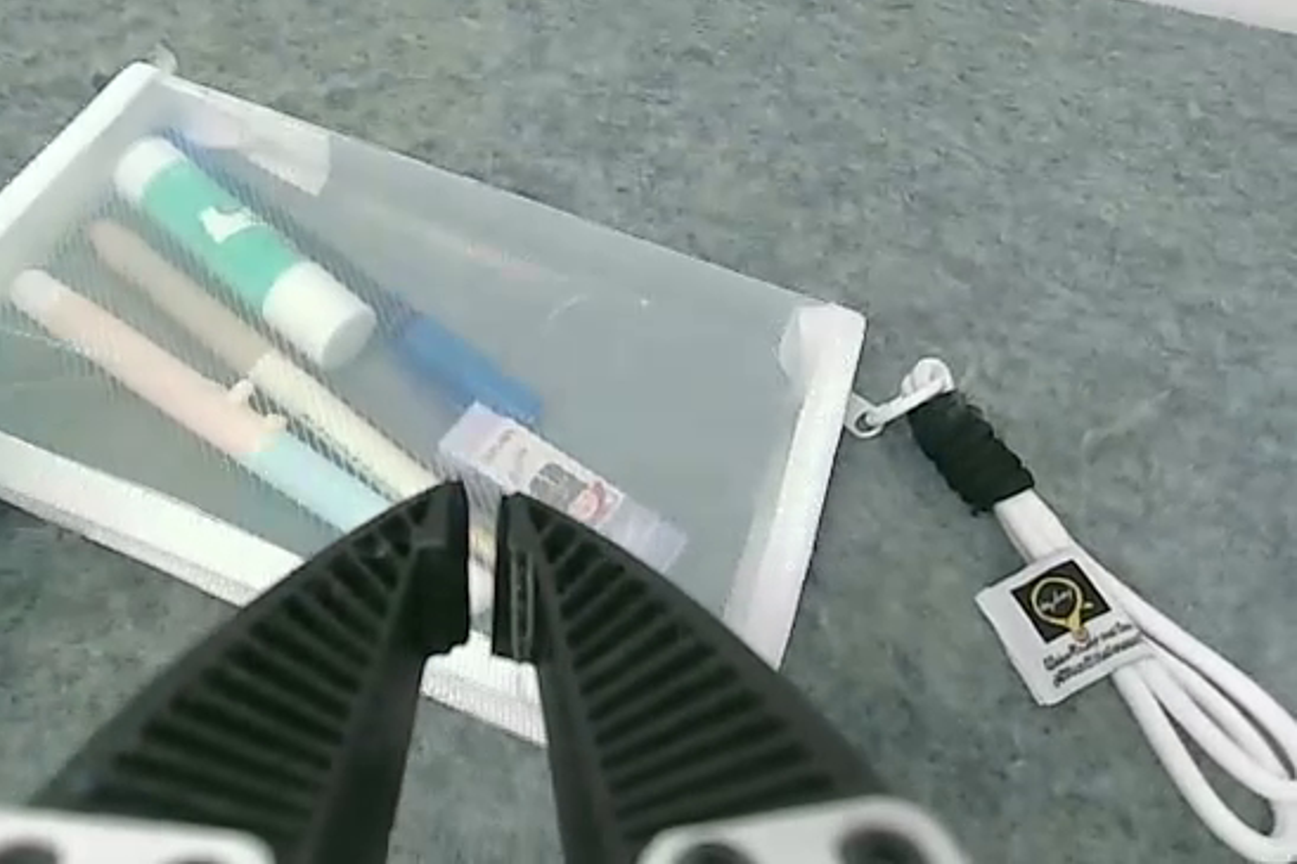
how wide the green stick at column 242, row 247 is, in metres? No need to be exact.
Roughly 0.02 m.
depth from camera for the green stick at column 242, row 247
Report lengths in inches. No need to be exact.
Roughly 11 in from the viewpoint.
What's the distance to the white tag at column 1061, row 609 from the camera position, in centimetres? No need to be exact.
Close to 25 cm.
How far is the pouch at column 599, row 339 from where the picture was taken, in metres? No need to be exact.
It's about 0.29 m away.
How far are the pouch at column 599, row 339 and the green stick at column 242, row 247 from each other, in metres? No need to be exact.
0.10 m
